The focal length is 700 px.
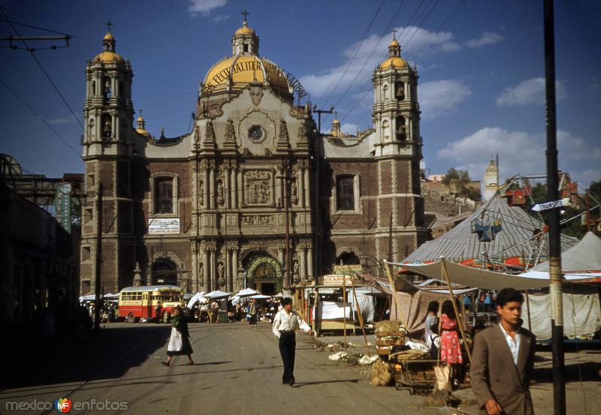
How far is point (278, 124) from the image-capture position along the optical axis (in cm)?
5016

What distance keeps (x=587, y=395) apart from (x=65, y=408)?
8.09 meters

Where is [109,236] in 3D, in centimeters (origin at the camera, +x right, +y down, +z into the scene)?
(-1295, 199, 4734)

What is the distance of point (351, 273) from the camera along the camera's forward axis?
21.9 m

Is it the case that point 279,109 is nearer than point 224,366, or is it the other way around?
point 224,366

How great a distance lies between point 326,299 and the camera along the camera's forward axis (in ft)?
108

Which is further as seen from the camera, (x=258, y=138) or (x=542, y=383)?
(x=258, y=138)

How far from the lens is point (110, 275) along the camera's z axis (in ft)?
156

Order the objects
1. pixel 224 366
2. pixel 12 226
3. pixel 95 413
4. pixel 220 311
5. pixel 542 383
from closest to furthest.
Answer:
pixel 95 413 < pixel 542 383 < pixel 224 366 < pixel 12 226 < pixel 220 311

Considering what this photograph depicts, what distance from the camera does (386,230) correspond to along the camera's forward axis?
162 ft

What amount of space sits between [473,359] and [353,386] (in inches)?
261

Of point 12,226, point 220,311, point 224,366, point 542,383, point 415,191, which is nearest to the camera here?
point 542,383

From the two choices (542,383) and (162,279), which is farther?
(162,279)

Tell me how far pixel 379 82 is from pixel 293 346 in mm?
40313

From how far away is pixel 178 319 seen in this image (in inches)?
637

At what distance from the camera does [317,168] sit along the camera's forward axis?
49.5 metres

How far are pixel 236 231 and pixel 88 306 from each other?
10.9 m

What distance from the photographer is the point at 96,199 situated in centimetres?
4738

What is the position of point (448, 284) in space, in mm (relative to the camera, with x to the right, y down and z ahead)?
(2518, 1301, 11859)

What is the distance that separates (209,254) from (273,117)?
10857mm

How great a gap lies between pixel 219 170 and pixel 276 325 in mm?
36326

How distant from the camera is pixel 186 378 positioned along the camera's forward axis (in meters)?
13.8

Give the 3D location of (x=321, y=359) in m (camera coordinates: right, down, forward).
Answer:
(0.52, 3.80, 17.48)
